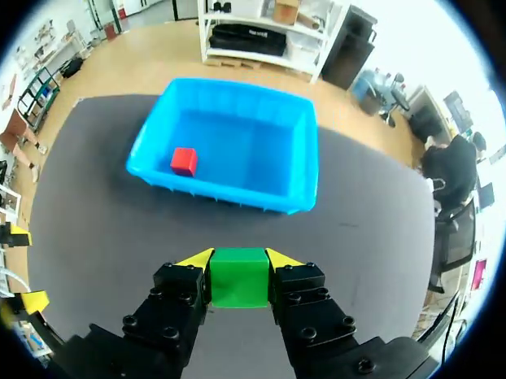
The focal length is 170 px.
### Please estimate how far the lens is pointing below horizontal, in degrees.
Approx. 72°

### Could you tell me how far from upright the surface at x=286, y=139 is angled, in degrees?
Approx. 87°

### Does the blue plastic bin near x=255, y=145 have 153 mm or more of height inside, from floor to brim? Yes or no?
No

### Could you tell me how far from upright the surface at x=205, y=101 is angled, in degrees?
Approx. 5°

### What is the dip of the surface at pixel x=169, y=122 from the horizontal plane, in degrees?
Approx. 87°

